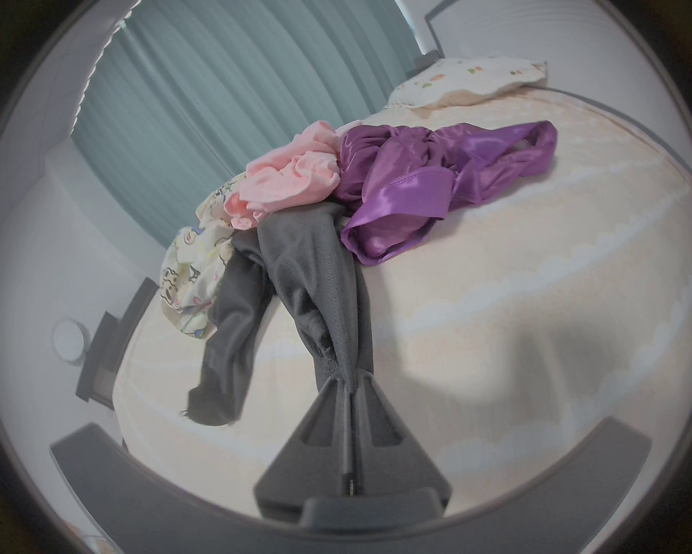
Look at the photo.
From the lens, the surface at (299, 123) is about 110.3 centimetres away.
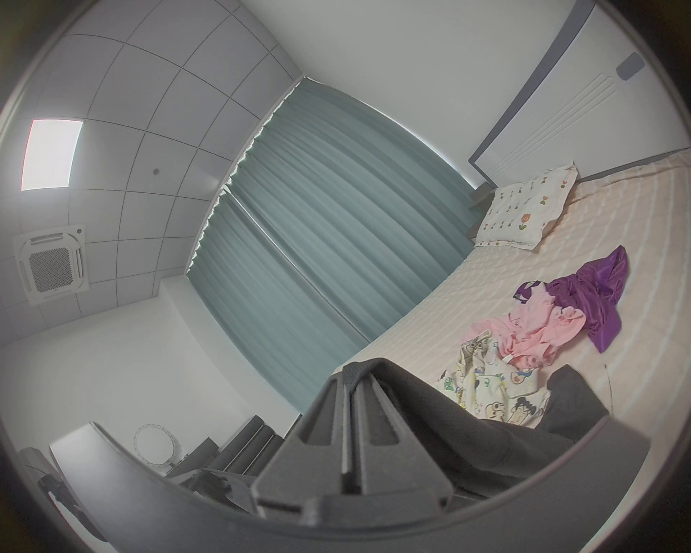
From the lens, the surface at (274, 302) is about 208.5 centimetres away.
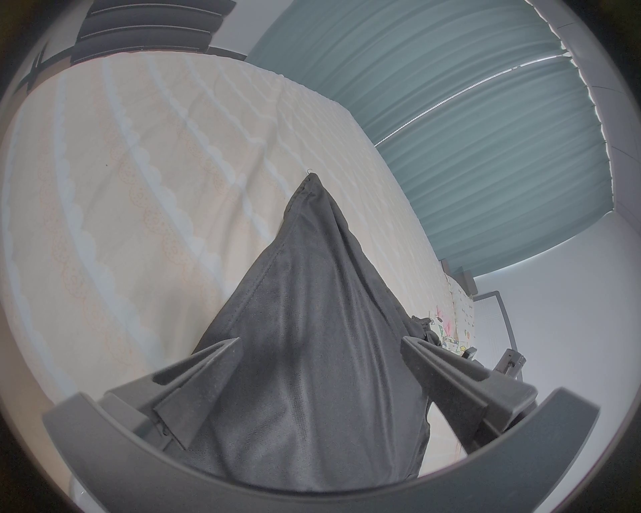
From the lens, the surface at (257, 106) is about 25.4 centimetres away.
